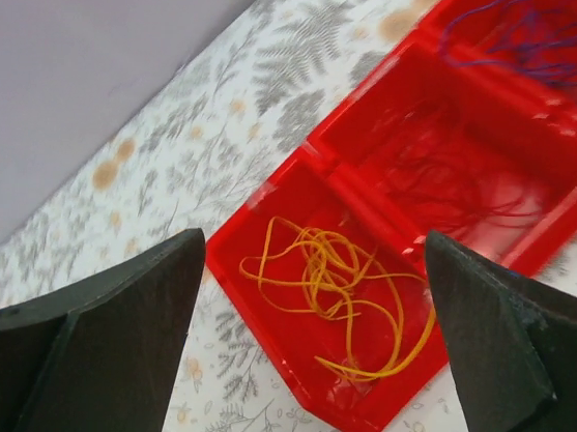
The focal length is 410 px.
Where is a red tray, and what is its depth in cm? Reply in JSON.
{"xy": [529, 146], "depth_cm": 28.7}
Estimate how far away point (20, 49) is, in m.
0.387
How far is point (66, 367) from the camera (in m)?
0.068
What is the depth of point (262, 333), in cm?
27.3
